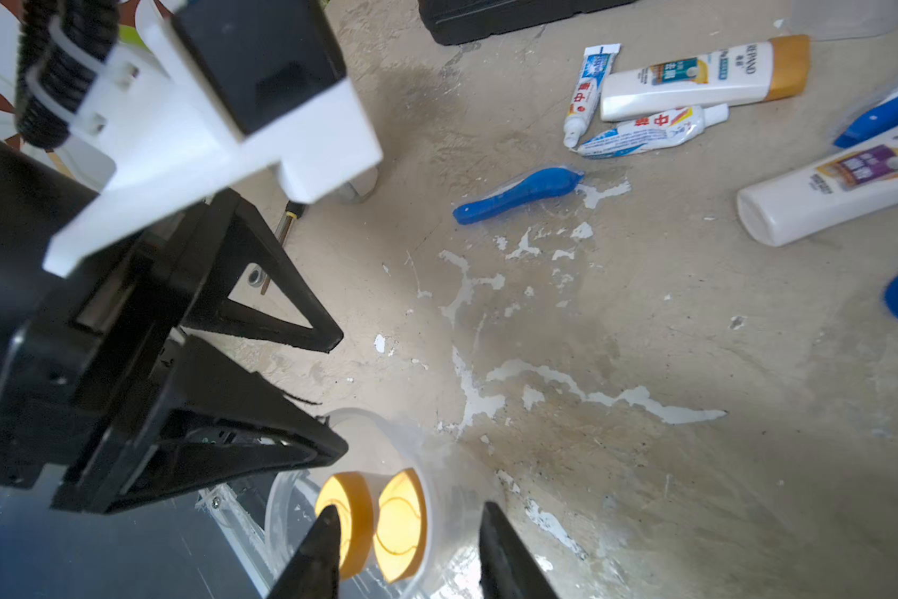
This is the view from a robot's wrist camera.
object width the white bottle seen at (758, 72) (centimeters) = 3.5
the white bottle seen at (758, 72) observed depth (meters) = 0.240
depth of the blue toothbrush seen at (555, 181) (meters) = 0.290
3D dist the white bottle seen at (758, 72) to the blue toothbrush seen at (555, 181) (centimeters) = 13.5
